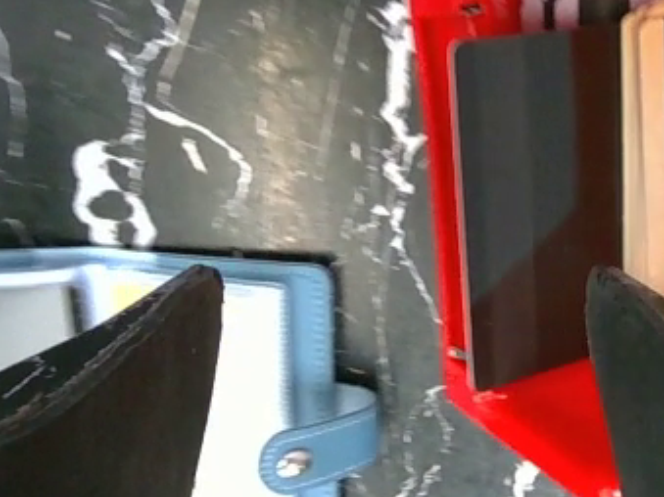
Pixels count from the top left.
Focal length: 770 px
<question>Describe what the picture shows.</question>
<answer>Two dark gripper fingers reach over a black surface with white veins, with a blue-edged case holding something white on the left and a red tray holding a dark flat panel on the right.</answer>
<question>If you measured straight from the dark grey card at column 537, row 204 to the red tray at column 435, row 108 with a ruler, what would you get? Use inches. Leave out the unit.</question>
<answer>1.3</answer>
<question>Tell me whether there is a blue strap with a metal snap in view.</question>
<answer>Yes, a blue strap with a round metal snap is visible near the bottom.</answer>
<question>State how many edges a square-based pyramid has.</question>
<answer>A square-based pyramid has eight edges.</answer>
<question>So which is further, the dark grey card at column 537, row 204 or the holder at column 263, row 380?</question>
<answer>holder</answer>
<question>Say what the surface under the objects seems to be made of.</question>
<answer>Black marble, or a marble-look material</answer>
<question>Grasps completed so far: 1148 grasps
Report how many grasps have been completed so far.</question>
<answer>1148 grasps have been completed so far.</answer>
